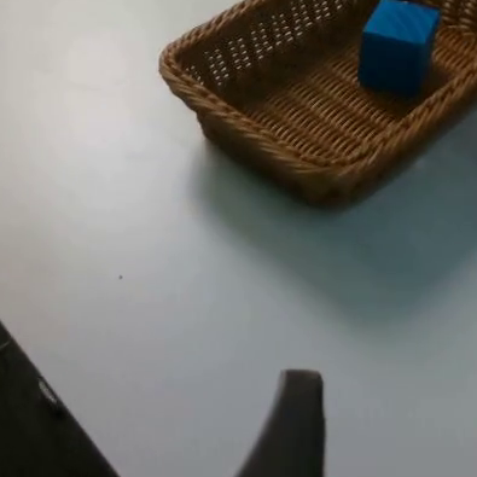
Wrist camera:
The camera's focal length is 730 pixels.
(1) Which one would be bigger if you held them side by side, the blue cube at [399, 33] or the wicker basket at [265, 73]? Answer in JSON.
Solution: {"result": "wicker basket"}
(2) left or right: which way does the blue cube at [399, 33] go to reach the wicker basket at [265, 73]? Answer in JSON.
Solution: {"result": "left"}
